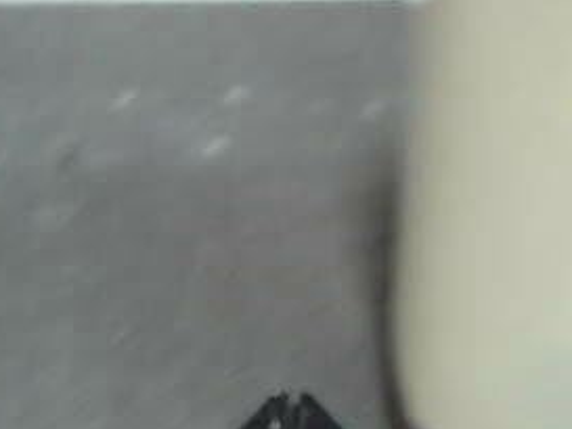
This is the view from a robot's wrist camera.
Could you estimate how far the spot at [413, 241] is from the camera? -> 26.4 cm
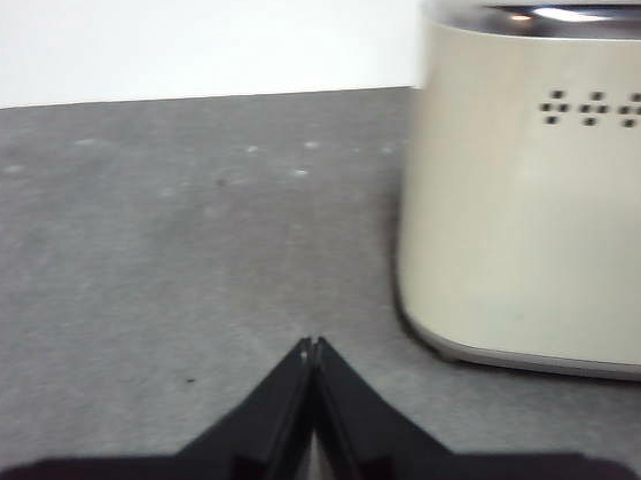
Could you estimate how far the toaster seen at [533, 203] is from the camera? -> 21.1 cm
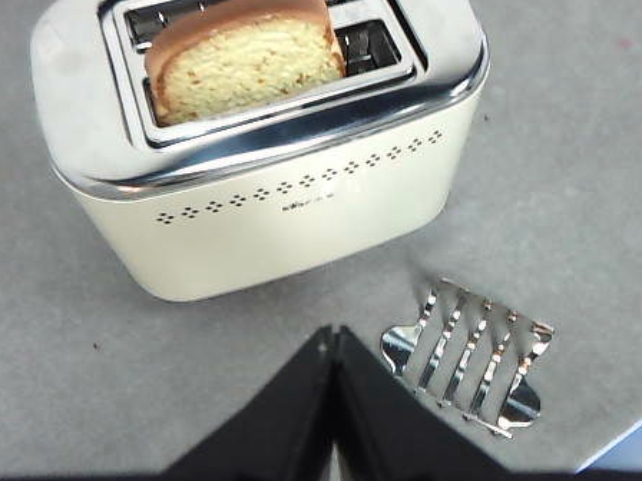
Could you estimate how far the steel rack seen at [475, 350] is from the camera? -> 46.6 cm
